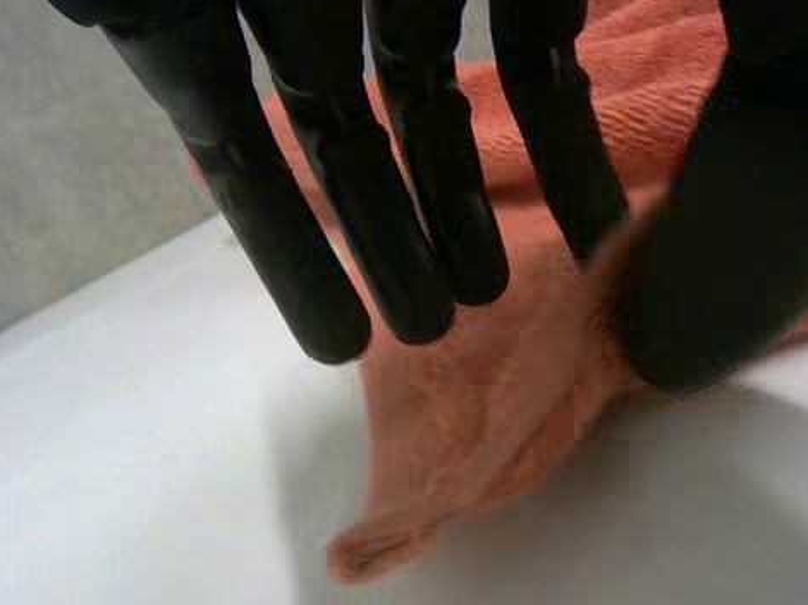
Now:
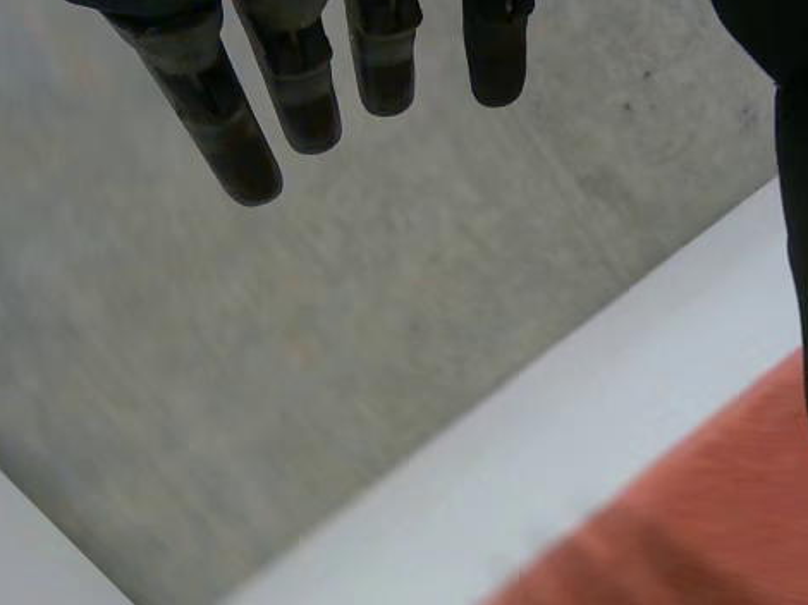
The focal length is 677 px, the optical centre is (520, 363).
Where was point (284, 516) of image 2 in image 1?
[100, 234]
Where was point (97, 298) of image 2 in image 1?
out of view
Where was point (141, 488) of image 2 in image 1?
out of view
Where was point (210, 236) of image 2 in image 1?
out of view
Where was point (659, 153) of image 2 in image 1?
out of view
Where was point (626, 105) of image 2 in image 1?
out of view
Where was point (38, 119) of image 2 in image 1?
out of view
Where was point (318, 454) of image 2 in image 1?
[147, 168]
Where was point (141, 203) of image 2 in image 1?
out of view
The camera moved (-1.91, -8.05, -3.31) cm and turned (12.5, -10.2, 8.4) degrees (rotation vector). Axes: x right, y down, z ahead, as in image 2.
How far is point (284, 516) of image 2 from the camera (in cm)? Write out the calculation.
In image 1: (100, 234)
Lens distortion: small
Corrected for the turn = (100, 234) rotated by (-12.5, 10.2, -8.4) degrees = (252, 436)
Disparity in y = 436 − 516 = -80 px
Pixels from centre = 436 − 363 = 73 px
Depth = (focal length × move down − pixels from centre × move ahead) ÷ disparity = (677 × (-8.05) − 73 × (-3.31)) ÷ (-80) = (-5449.85 − (-241.63)) ÷ (-80) = -5208.22 ÷ (-80) = 65.1 cm
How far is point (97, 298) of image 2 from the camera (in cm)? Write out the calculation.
In image 1: out of view, so can't triangulate
Depth ≈ 57.8 cm
